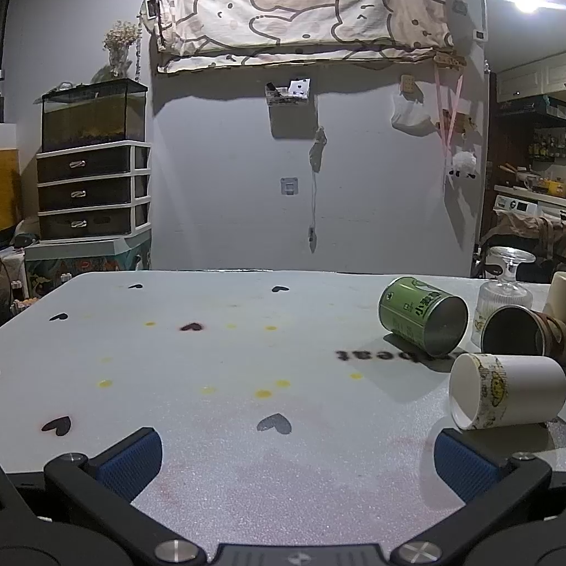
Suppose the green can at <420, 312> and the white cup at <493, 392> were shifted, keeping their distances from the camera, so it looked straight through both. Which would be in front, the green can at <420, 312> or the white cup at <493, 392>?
the white cup
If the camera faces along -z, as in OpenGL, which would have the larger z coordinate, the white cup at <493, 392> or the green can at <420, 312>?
the white cup
